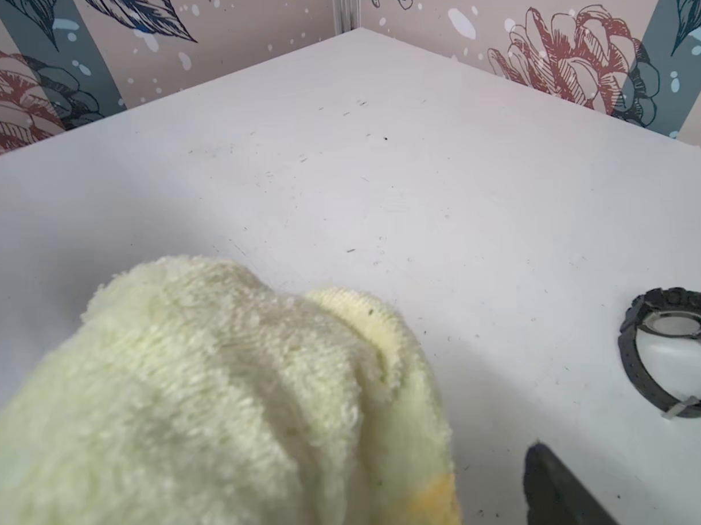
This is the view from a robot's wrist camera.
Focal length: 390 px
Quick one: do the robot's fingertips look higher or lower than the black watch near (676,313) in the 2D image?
lower
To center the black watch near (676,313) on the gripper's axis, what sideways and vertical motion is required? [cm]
20.4 cm right, 7.5 cm down
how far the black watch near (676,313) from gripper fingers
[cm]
27.1 cm
